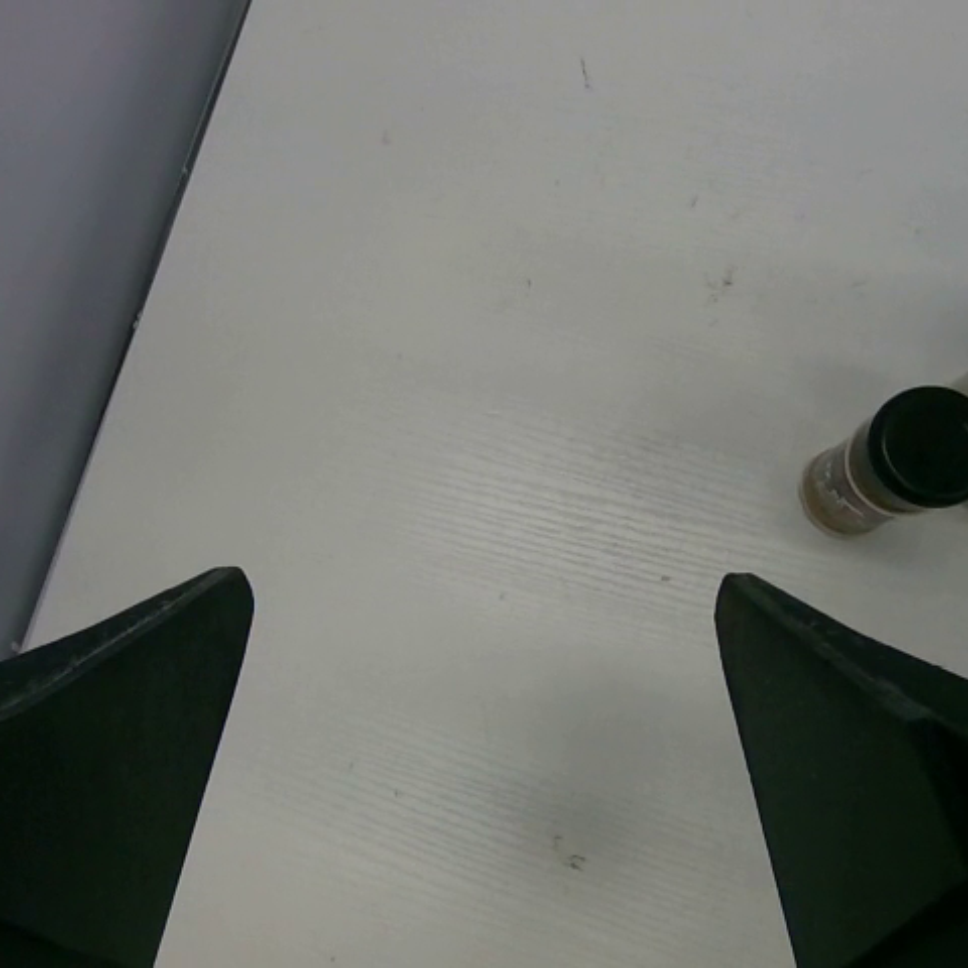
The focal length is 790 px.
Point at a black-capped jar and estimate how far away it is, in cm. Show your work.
Pixel: (926, 452)
Endpoints: (882, 408), (913, 512)
Apparent size = √((913 − 882)² + (512 − 408)²) = 109 px
Real size ≈ 3.6 cm
Depth = focal length × real size ÷ apparent size = 790 × 3.6 ÷ 109 = 26.1 cm
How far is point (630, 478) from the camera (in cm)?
36.7
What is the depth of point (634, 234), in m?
0.39
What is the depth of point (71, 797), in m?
0.09
